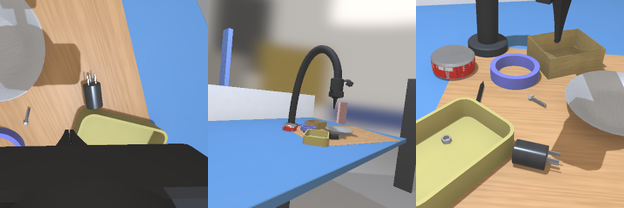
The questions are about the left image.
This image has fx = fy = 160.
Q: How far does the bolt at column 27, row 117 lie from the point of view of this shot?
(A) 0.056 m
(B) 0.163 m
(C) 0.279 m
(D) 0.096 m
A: (C)
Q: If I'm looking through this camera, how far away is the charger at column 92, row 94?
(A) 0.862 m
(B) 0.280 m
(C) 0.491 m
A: (B)
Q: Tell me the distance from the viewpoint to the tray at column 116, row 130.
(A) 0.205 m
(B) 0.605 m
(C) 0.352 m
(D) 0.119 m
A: (C)
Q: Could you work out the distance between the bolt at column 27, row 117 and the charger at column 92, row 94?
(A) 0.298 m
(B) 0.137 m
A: (B)
